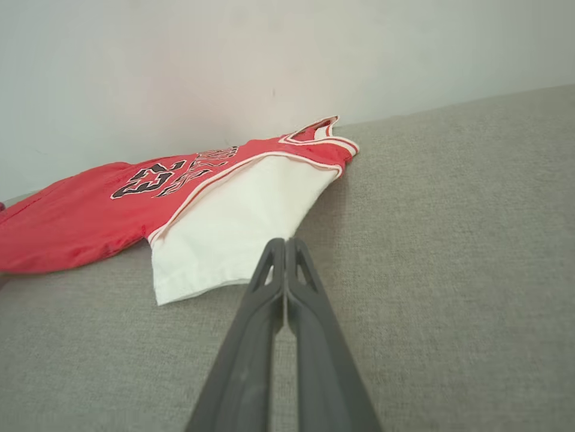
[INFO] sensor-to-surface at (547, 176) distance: 7.5 in
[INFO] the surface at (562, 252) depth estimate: 5.9 in
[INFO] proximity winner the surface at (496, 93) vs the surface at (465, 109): the surface at (465, 109)
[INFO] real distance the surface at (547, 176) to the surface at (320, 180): 6.0 in
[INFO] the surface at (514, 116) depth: 10.0 in
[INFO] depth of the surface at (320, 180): 7.9 in
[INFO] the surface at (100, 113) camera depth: 21.9 in
